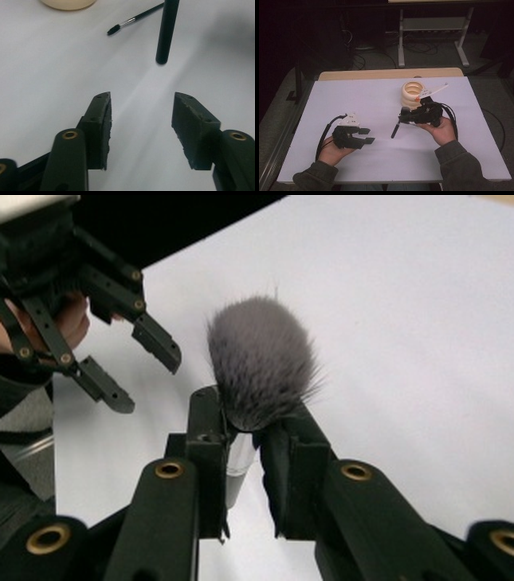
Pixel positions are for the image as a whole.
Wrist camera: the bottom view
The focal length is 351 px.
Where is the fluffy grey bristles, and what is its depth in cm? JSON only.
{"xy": [259, 356], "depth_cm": 7.8}
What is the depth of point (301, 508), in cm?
7.6
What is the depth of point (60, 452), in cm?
33.1
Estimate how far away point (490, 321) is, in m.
0.26
